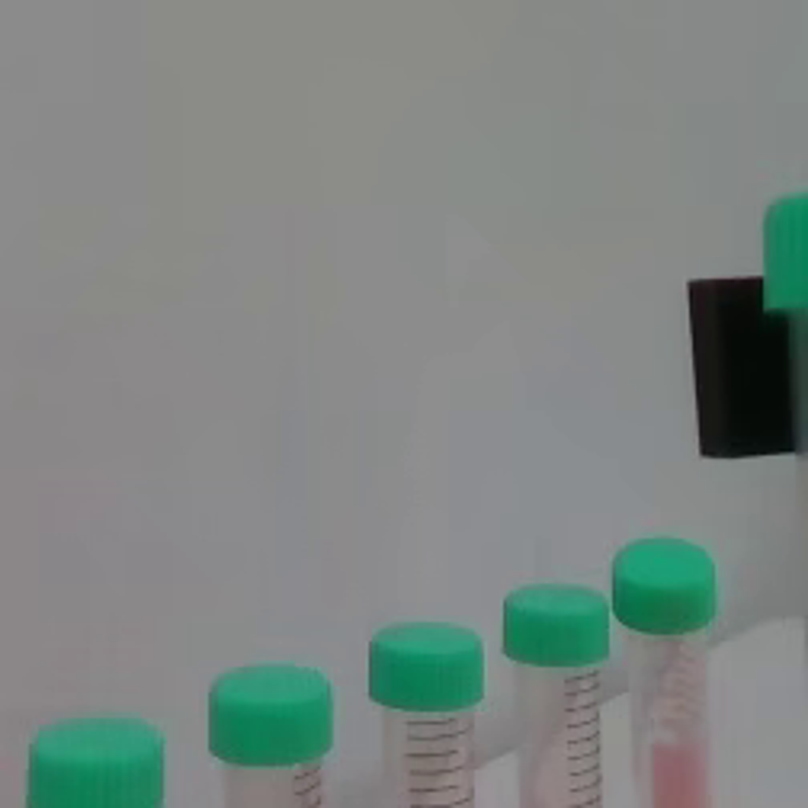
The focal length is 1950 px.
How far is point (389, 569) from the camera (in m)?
0.616
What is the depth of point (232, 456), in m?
0.564
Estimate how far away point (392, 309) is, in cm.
61.5
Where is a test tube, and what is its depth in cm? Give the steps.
Location: (559, 626)
Endpoints: (517, 753), (601, 753)
Apparent size = 601 - 517 = 84 px
Real size ~ 1.6 cm
Distance from the camera = focal length * real size / apparent size = 1950 * 1.6 / 84 = 37.1 cm
